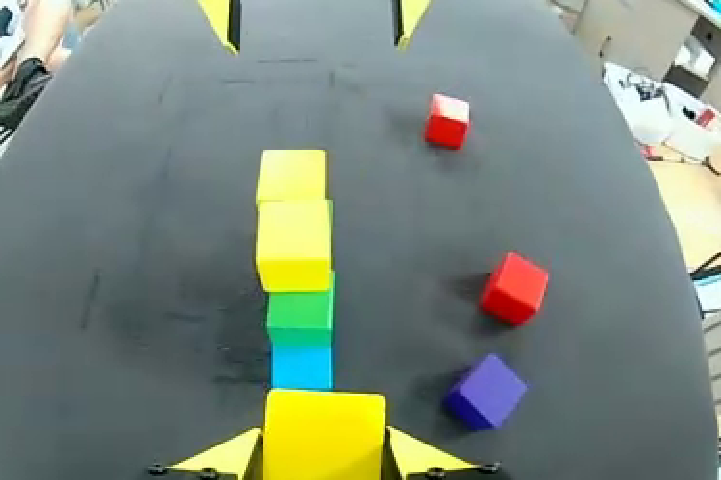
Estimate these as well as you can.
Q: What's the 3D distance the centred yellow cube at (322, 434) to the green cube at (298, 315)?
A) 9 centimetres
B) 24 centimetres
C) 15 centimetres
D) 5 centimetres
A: A)
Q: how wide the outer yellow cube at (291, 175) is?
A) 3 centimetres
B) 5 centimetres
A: A)
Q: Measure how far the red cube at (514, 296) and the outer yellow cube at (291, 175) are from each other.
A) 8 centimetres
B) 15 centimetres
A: B)
